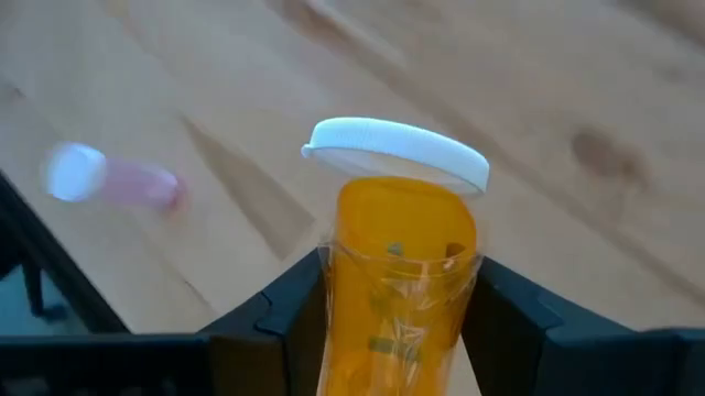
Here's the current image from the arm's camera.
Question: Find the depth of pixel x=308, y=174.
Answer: roughly 20.5 cm

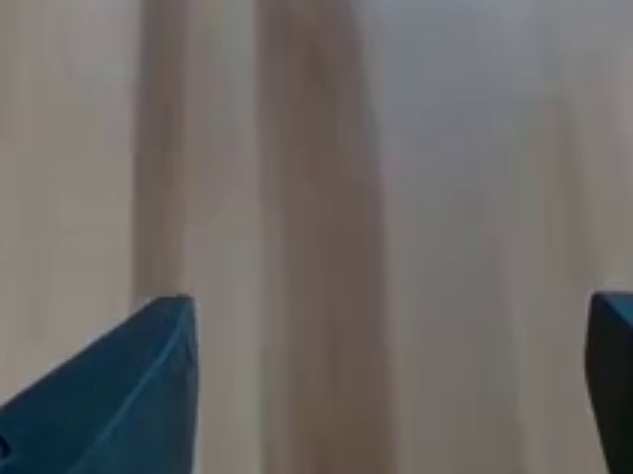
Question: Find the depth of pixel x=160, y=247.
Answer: roughly 34.0 cm

